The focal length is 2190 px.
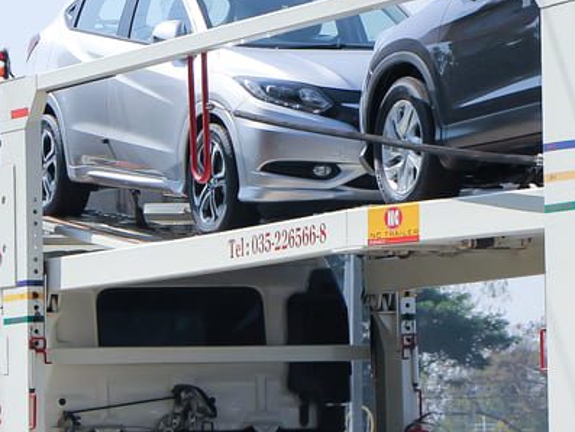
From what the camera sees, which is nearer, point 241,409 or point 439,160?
point 439,160

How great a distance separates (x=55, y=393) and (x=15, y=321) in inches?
20.2

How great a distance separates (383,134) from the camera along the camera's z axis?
11.9 metres

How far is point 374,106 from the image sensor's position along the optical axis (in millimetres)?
11957

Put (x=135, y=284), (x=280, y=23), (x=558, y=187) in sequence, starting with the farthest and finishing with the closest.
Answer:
1. (x=135, y=284)
2. (x=280, y=23)
3. (x=558, y=187)

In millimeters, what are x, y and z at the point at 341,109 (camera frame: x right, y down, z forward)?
(312, -620, 12736)

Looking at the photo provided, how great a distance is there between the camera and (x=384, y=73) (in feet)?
38.7

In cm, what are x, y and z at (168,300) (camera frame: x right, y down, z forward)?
(-76, 54, 1403)

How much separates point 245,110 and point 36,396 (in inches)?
88.7

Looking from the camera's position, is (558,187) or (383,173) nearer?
(558,187)

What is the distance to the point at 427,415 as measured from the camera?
14.1 m

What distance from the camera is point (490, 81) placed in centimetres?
1072

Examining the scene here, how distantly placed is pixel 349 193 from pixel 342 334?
6.12 feet

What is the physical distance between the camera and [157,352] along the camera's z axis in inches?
541

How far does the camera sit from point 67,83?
13.2 meters

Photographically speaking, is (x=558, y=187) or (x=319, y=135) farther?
(x=319, y=135)

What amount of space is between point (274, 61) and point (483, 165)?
2.07 metres

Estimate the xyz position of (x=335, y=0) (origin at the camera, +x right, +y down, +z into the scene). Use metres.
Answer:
(0.24, -1.06, 10.80)

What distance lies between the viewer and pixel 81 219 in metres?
14.5

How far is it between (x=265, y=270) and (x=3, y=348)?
173 cm

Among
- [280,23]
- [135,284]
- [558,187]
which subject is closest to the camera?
[558,187]

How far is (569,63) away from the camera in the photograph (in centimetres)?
930

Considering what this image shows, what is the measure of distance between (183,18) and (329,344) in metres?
2.38
